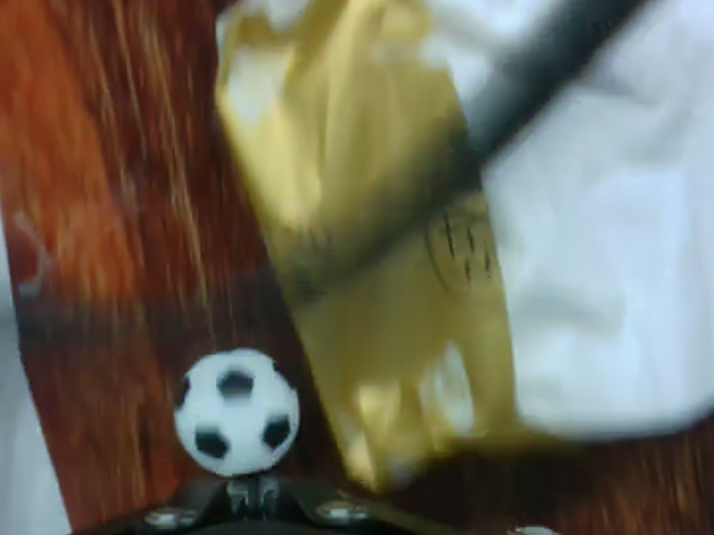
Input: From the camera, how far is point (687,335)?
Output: 27.2 cm
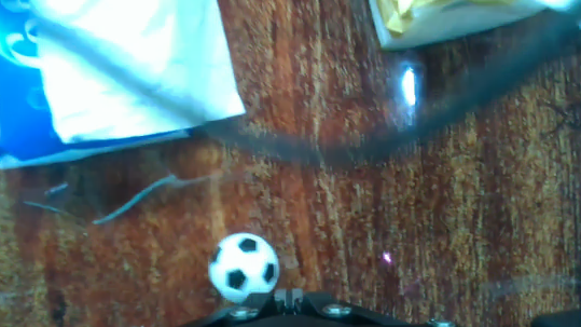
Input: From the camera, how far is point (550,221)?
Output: 29.3 cm
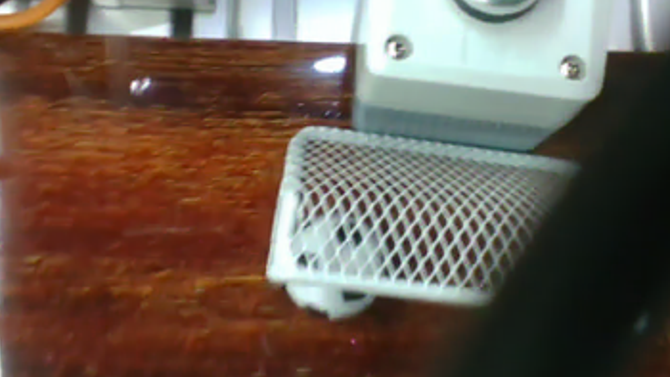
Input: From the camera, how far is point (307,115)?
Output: 32.7 cm
